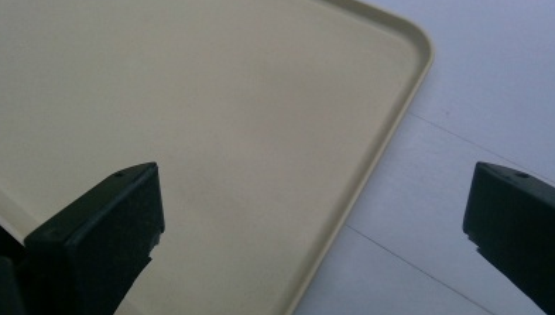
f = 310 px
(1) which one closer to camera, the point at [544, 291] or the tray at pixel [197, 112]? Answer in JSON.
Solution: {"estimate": "point at [544, 291]"}
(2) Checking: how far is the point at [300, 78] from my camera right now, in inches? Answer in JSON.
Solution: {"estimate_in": 8.7}
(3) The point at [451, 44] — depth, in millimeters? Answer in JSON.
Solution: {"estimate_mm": 225}
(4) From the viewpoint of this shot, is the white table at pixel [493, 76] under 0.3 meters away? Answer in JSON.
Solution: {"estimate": true}
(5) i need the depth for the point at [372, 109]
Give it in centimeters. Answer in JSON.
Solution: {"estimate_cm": 20.6}
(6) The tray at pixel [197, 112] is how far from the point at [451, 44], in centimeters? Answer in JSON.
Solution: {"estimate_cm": 19.4}
